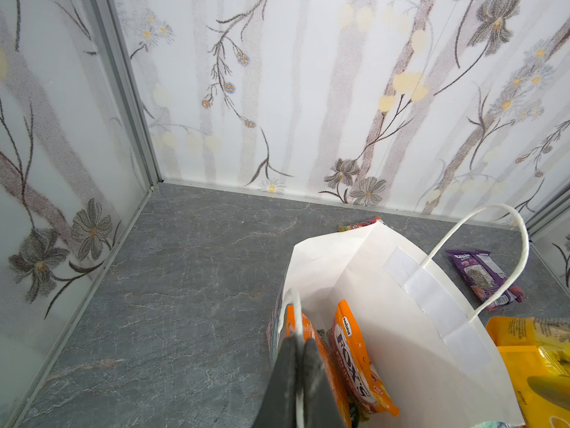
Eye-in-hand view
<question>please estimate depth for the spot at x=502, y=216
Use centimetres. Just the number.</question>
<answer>70.8</answer>
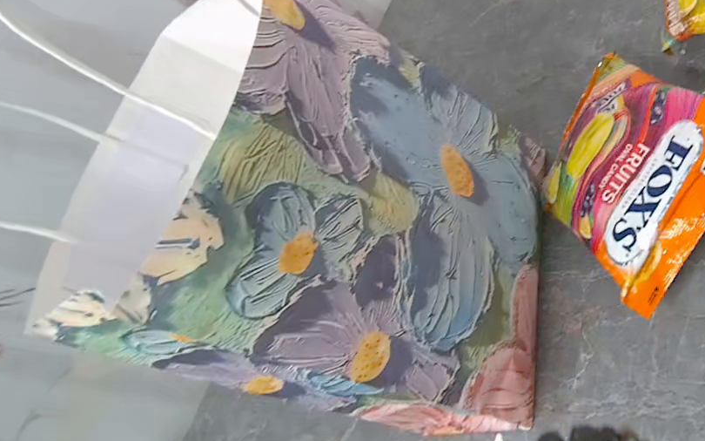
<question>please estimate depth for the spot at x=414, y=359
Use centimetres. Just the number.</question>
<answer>36.2</answer>
